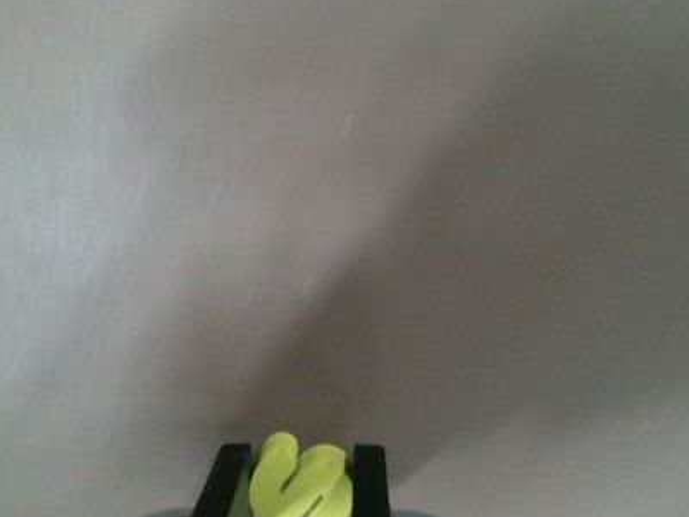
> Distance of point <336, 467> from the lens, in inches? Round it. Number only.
6
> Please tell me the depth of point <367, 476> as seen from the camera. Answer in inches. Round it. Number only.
6
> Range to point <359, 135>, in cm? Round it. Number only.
15
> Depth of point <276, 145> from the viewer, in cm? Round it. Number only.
15
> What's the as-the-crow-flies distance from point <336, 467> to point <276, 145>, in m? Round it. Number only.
0.07
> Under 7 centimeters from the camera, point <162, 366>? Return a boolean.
false
